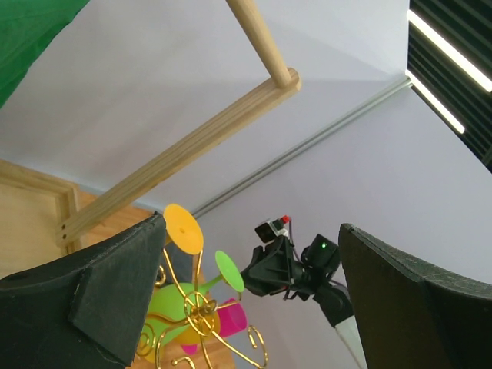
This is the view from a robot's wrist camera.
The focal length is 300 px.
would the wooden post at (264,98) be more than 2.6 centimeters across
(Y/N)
Y
